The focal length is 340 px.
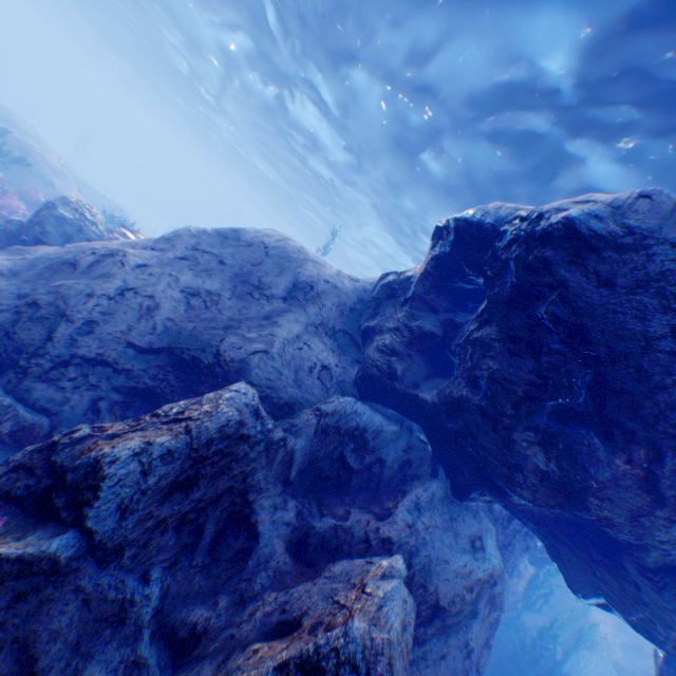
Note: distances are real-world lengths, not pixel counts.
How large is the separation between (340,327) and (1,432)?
4.64 meters

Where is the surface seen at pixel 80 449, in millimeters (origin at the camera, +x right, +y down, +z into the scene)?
(-2170, 940, 2852)

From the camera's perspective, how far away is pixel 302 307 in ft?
18.8

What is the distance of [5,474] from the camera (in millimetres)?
2855

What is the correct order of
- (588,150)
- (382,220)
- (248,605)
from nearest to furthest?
1. (248,605)
2. (588,150)
3. (382,220)

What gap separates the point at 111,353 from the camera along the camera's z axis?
4.71 meters

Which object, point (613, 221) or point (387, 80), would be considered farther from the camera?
point (387, 80)

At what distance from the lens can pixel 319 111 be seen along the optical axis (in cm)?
1555

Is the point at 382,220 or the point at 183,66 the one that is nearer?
the point at 382,220

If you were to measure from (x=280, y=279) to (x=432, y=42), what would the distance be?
7.93 metres

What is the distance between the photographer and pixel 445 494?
4711 mm

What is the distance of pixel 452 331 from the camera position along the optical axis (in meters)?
5.09

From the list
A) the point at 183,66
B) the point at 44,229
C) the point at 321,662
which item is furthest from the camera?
the point at 183,66

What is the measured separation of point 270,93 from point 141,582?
2087 centimetres

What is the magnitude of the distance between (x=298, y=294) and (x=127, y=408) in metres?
3.11

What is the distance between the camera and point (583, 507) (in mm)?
3820

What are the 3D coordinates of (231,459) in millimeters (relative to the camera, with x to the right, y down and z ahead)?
(-1038, 1193, 3305)

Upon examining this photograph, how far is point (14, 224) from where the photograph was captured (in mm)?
7344

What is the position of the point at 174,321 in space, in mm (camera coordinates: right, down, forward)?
(-2450, -246, 5074)

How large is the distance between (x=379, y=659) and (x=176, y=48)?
30.0 metres

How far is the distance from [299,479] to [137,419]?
2.03 m

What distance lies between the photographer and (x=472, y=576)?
13.8 feet

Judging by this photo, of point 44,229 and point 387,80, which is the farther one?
point 387,80
